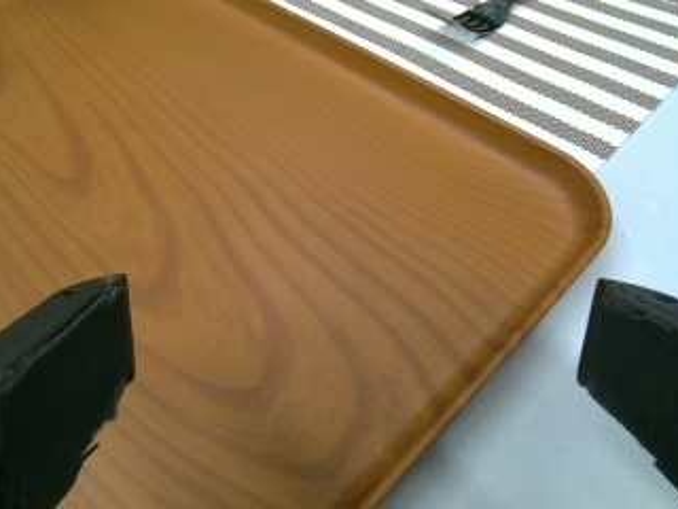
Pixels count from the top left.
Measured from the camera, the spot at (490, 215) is 180 mm away.
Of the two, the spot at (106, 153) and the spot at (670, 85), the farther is the spot at (670, 85).
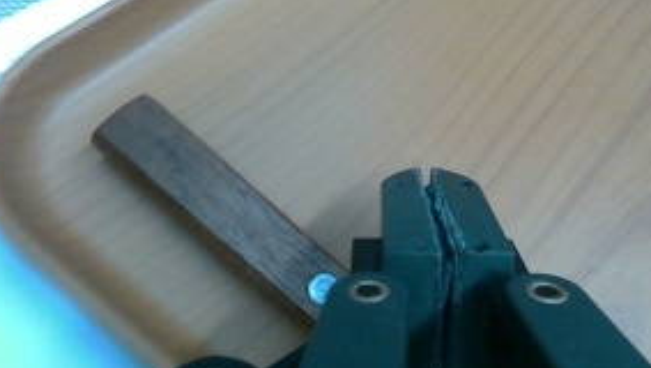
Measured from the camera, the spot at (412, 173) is 104 mm away.
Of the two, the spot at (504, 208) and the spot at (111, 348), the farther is the spot at (504, 208).
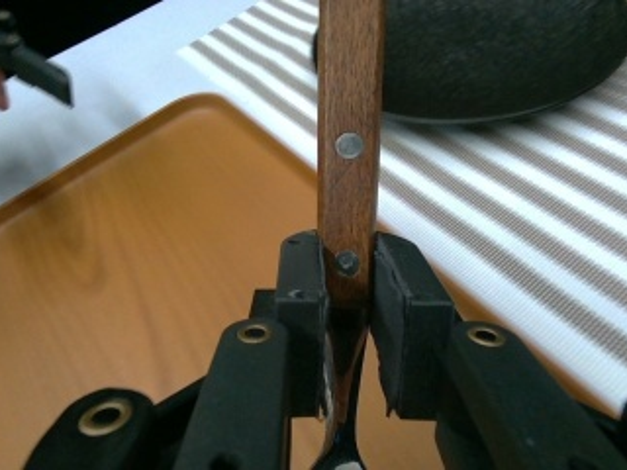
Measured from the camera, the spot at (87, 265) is 259 mm away.
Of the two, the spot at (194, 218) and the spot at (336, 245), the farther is the spot at (194, 218).
